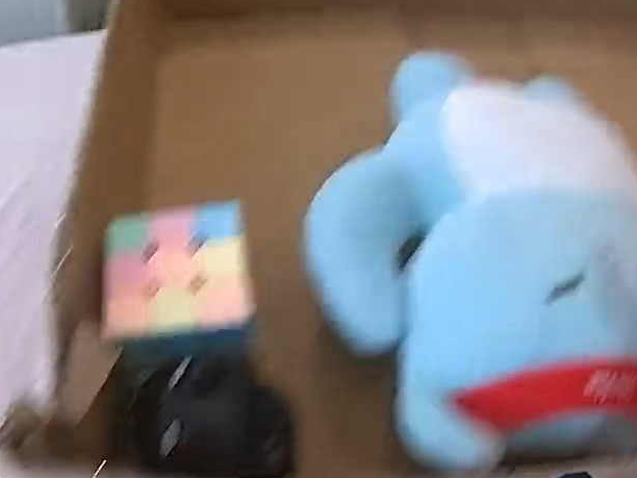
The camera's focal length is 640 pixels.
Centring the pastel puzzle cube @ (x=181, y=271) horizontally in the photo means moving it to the right.
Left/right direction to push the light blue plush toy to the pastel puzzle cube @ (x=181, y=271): left.
